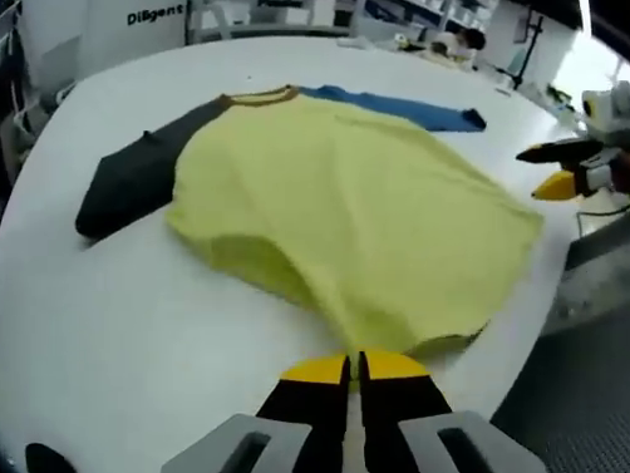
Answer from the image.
Operator: Please tell me the depth of pixel [466, 216] as seen from the camera. Report lengths in cm. Number only.
Robot: 24.2
Operator: Guess how far pixel [495, 285] is from the lens. Report lengths in cm. Number only.
Robot: 18.7
Operator: Which one is closer to the lens, pixel [147, 245] or pixel [271, 89], in this image?
Robot: pixel [147, 245]
Operator: Give the depth of pixel [261, 267] relative to the camera. Report lengths in cm. Number only.
Robot: 17.8
Operator: Need to know if pixel [419, 13] is further from the camera than pixel [316, 380]. (yes/no)
Robot: Yes
